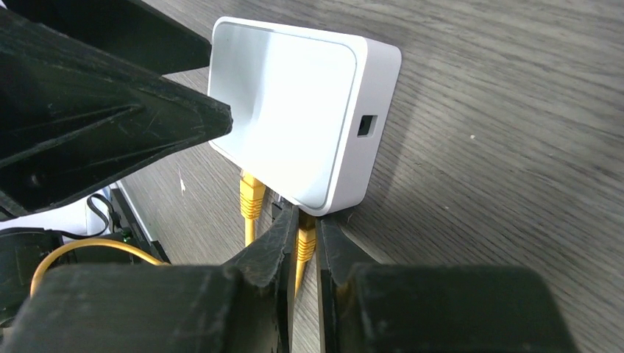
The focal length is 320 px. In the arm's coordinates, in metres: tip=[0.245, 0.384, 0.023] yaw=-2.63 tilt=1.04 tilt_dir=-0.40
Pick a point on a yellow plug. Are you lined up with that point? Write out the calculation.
Yellow plug: pixel (252, 187)
Where the gripper would land if it went straight down: (322, 210)
Gap right in the image ≈ -0.037 m
Gap up in the image ≈ 0.008 m
Image right, in the arm's axes = (cos(yaw), sin(yaw)) = (cos(-2.63), sin(-2.63)) = (-0.872, -0.490)
Image up, in the arm's axes = (-sin(yaw), cos(yaw)) = (0.490, -0.872)
Move = gap right * image right + gap up * image up = -0.037 * (-0.872, -0.490) + 0.008 * (0.490, -0.872) = (0.036, 0.011) m
New position = tip + move = (0.245, 0.384) + (0.036, 0.011) = (0.281, 0.395) m
Distance to move = sqrt(0.036^2 + 0.011^2) = 0.038 m
Lined up (within 0.02 m)? 0.038 >= 0.02, so no
